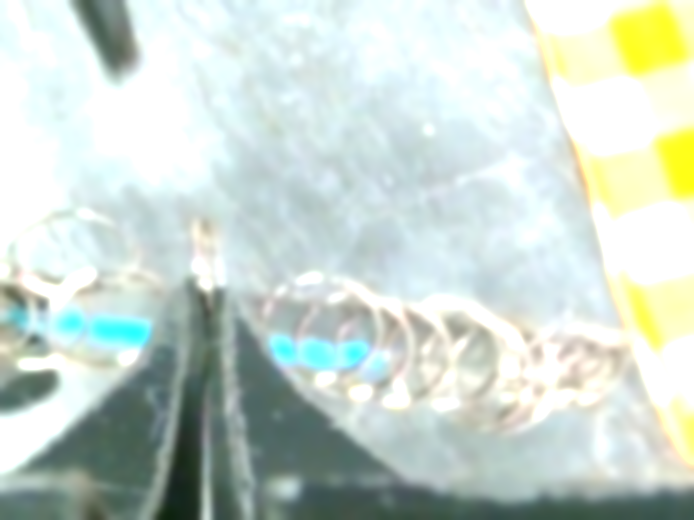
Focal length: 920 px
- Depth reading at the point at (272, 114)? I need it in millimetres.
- approx. 350 mm
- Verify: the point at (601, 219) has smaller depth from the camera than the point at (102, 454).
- no
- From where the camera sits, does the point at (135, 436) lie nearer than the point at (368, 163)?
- yes
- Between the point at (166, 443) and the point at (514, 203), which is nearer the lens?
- the point at (166, 443)
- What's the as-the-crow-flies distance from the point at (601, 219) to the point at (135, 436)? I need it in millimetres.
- approx. 300 mm
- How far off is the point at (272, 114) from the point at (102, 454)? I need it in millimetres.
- approx. 276 mm
